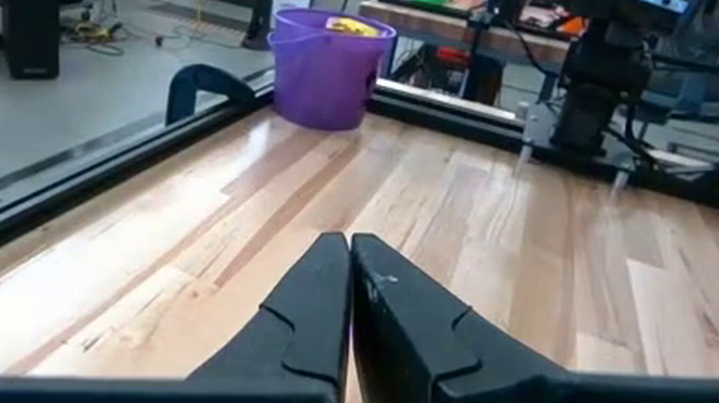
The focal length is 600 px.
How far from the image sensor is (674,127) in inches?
126.52

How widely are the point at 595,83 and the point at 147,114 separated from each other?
8.626 ft

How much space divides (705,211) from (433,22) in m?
1.18

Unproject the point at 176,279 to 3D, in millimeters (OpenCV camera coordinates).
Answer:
(-120, 51, 382)

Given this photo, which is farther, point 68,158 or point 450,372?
point 68,158

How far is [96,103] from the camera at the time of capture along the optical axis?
2913 millimetres

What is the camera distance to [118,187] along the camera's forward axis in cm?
47.0

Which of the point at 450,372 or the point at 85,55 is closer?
the point at 450,372

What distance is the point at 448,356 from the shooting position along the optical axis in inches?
2.60

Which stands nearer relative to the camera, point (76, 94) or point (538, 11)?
point (538, 11)

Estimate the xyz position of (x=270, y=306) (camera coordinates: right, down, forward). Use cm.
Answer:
(-1.1, 1.3, 7.5)

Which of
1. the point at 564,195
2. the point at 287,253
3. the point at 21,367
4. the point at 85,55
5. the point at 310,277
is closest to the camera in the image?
the point at 310,277

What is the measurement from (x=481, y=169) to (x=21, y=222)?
18.29 inches

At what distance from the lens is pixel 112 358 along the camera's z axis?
310 mm

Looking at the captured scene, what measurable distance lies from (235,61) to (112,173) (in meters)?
3.69

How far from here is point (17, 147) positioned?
2.33 metres

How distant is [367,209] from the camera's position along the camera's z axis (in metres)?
0.53

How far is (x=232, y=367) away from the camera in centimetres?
6.0

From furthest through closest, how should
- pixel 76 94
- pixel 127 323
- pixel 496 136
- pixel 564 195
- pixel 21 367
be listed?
pixel 76 94 → pixel 496 136 → pixel 564 195 → pixel 127 323 → pixel 21 367

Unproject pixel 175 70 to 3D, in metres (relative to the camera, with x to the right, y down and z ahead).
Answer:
(-1.176, -0.834, 3.647)

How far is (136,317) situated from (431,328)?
0.31m

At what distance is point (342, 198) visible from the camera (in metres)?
0.54

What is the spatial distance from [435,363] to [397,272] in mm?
25
